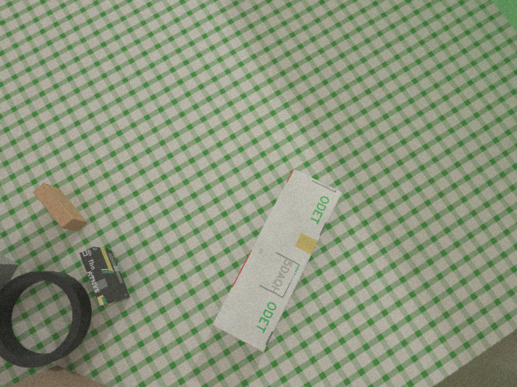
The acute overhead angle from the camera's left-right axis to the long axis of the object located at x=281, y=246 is 63 deg.
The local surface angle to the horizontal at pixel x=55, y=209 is 0 deg.
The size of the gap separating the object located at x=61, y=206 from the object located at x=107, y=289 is 36 millimeters.
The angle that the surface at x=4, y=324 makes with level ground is 90 deg.
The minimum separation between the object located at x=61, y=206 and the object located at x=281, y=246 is 176 millimeters.
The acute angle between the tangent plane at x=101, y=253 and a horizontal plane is 90 deg.
